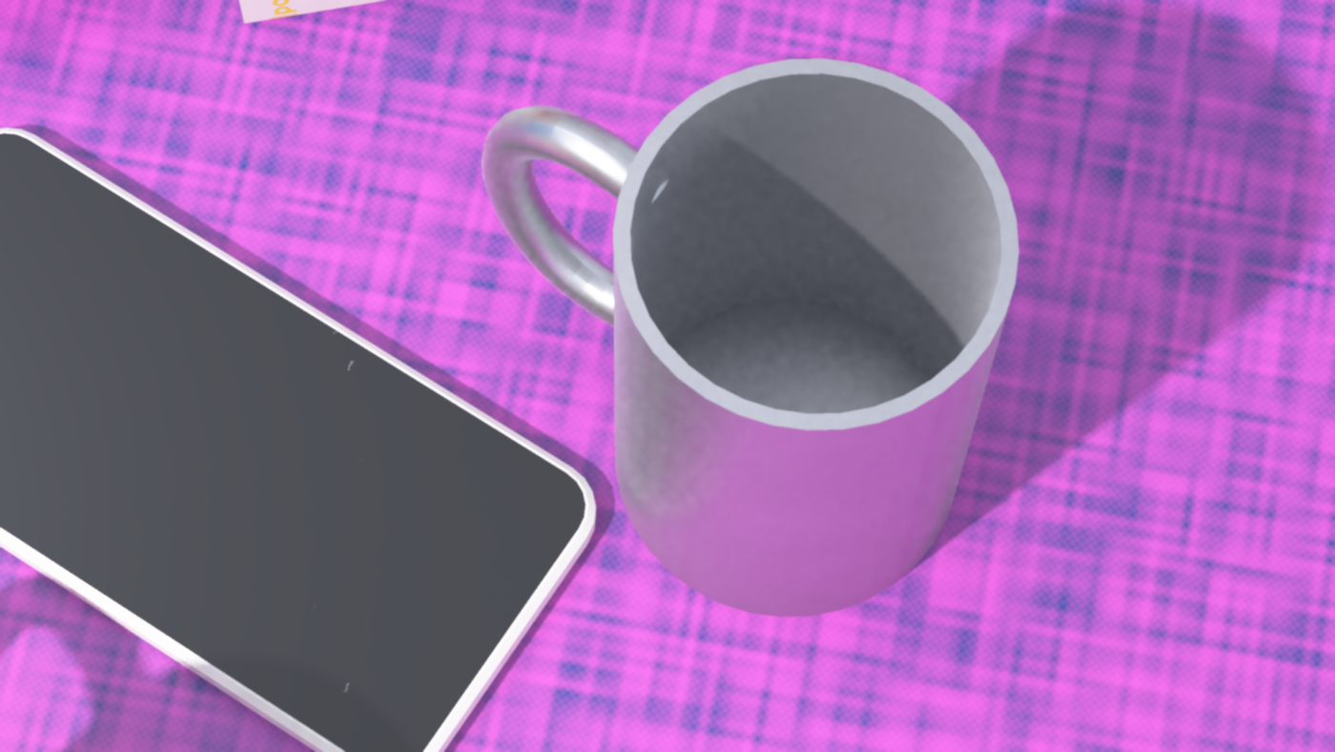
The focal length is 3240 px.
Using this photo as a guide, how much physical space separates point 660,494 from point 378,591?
0.065 m

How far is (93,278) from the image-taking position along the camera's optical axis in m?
0.672

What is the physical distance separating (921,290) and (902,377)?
0.034 meters

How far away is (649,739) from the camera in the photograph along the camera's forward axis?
2.119 feet

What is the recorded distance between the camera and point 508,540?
652mm

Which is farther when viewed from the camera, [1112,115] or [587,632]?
[1112,115]

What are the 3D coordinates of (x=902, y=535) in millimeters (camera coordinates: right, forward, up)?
(46, 628, -31)

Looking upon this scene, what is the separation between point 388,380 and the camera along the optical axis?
664 mm

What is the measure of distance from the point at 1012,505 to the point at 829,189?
0.084 m

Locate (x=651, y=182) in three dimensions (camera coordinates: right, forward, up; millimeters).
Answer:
(-3, 582, 35)

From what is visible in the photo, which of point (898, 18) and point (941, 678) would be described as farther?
point (898, 18)

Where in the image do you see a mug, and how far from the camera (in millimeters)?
[788,303], 676 millimeters

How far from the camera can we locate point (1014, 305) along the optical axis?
26.82 inches

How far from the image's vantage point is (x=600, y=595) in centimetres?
65.7

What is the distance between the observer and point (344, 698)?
640 millimetres

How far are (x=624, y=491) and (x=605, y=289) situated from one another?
0.042 meters

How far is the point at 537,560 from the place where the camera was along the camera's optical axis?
65.1 cm
